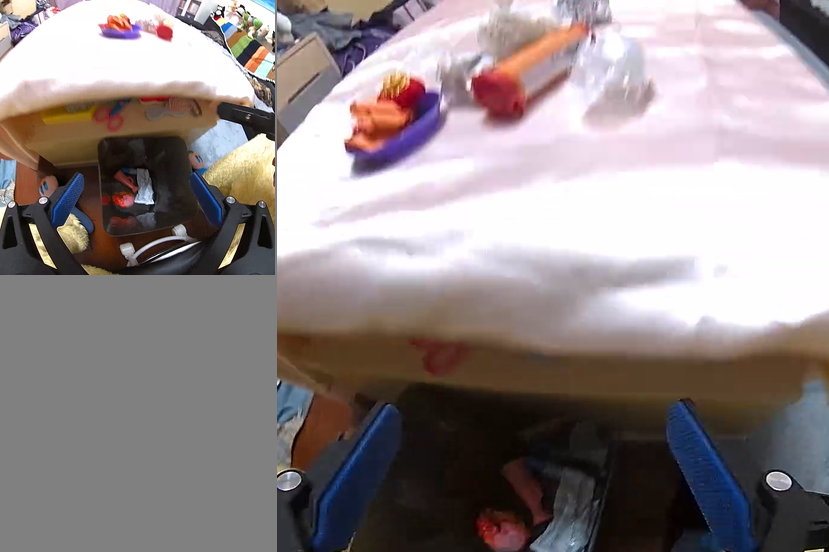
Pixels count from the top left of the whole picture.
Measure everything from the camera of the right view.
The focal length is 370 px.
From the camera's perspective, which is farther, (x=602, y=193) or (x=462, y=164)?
(x=462, y=164)

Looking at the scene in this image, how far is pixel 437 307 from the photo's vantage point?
0.484ft

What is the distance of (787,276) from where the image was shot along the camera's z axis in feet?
0.360

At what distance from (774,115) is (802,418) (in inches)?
16.35

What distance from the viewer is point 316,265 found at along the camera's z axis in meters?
0.171

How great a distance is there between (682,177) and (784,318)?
6.9 centimetres

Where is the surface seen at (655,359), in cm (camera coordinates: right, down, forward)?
(3.6, 2.9, 12.4)

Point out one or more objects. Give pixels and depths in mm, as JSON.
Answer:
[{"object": "crumpled red snack wrapper", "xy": [502, 531], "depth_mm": 367}, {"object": "red-capped orange tube", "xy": [525, 69], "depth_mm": 195}, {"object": "pink tablecloth", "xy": [591, 185], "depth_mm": 150}, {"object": "silvery wrapper", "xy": [566, 519], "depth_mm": 373}]

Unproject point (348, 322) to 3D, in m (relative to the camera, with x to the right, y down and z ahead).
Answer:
(-0.101, 0.021, 0.162)

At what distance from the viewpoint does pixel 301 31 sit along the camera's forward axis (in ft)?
4.088

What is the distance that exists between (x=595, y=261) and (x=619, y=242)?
1.1 centimetres

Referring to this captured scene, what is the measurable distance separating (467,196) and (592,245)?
2.66 inches

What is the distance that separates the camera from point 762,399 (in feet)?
0.765

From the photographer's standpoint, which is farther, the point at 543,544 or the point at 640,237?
the point at 543,544

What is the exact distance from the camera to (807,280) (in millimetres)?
107

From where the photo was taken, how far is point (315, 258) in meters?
0.174

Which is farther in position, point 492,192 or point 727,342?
point 492,192

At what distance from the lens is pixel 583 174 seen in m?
0.155
